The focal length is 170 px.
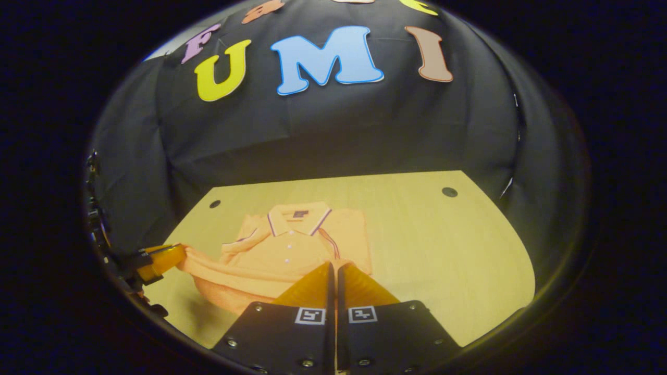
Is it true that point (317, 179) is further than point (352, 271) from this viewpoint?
Yes

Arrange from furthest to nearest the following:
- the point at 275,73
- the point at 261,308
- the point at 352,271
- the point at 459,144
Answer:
the point at 459,144 > the point at 275,73 > the point at 352,271 > the point at 261,308

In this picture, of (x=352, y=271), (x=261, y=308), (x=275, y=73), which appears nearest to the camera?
(x=261, y=308)

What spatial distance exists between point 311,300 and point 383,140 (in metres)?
0.53

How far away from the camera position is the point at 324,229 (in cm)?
37.1

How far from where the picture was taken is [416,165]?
1.796 feet

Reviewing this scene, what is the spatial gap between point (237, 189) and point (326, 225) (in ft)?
1.50

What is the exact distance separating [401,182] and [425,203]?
5.36 inches

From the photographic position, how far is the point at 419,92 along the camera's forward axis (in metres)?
0.39

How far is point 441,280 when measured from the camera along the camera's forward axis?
212 mm

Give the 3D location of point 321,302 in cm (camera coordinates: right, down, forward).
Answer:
(-0.7, 7.6, 7.9)

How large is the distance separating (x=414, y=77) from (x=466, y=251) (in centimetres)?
56.4

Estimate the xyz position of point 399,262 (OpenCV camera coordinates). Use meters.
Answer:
(0.123, 0.151, 0.270)

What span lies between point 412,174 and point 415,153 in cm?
8.5

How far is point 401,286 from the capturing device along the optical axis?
0.23 meters

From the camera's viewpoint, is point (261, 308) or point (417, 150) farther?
point (417, 150)

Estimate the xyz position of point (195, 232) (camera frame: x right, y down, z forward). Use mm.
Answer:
(-461, 152, 389)

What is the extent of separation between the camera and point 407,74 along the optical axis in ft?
1.16

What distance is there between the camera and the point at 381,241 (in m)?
0.32

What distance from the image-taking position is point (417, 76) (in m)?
0.35

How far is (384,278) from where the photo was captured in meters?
0.25

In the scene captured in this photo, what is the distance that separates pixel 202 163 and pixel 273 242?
0.60 m

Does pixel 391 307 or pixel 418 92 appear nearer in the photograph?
pixel 391 307
